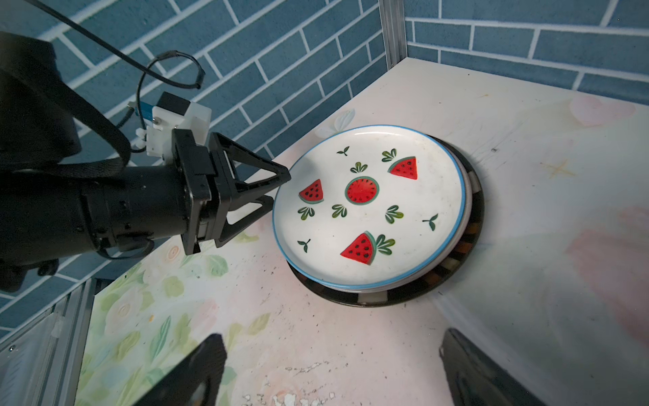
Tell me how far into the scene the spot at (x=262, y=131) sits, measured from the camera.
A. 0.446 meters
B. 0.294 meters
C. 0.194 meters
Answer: A.
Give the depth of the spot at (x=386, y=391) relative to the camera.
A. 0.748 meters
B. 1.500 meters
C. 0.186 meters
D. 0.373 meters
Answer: C.
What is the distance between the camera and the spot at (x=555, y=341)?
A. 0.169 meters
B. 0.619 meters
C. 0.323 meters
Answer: A.
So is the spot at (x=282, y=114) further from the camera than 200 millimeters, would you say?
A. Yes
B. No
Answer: A.
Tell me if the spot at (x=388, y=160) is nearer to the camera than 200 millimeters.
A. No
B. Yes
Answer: A.
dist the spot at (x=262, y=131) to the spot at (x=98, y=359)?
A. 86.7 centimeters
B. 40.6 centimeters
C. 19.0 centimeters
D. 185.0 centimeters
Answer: B.
